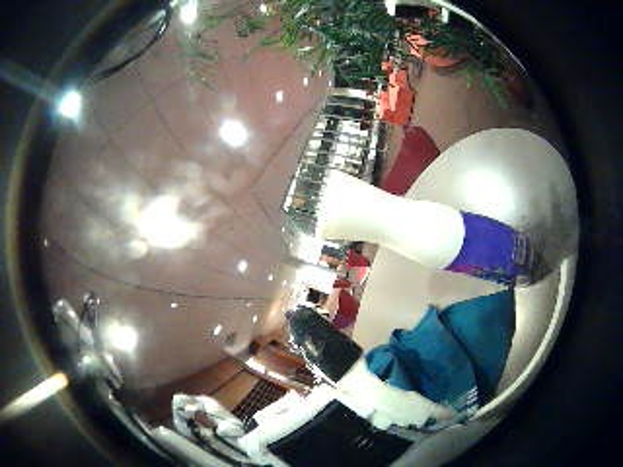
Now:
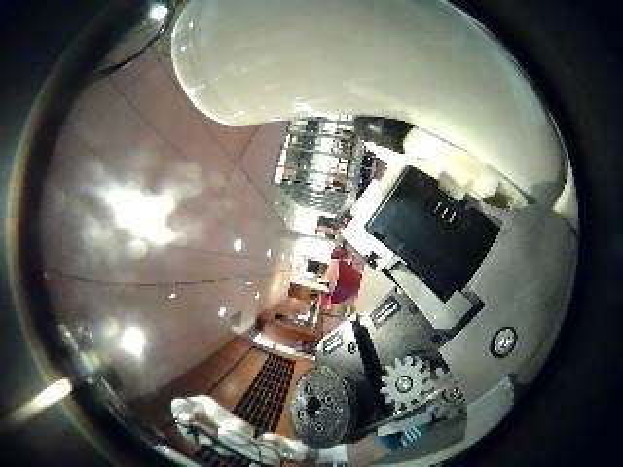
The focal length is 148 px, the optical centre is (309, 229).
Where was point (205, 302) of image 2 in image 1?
[203, 317]
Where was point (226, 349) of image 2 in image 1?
[218, 367]
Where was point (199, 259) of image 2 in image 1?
[203, 275]
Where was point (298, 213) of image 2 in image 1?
[303, 241]
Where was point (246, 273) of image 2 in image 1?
[246, 295]
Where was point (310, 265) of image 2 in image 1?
[311, 294]
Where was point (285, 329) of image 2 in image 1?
[278, 356]
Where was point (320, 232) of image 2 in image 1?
[323, 261]
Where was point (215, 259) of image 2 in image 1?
[218, 277]
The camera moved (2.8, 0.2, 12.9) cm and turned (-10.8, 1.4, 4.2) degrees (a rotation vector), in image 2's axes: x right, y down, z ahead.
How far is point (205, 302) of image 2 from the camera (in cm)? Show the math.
Match in image 1: (203, 317)
Lens distortion: too large to triangulate
Estimated depth ≈ 253.3 cm
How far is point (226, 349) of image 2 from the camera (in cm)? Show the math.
Match in image 1: (218, 367)
Lens distortion: too large to triangulate
Estimated depth ≈ 334.1 cm
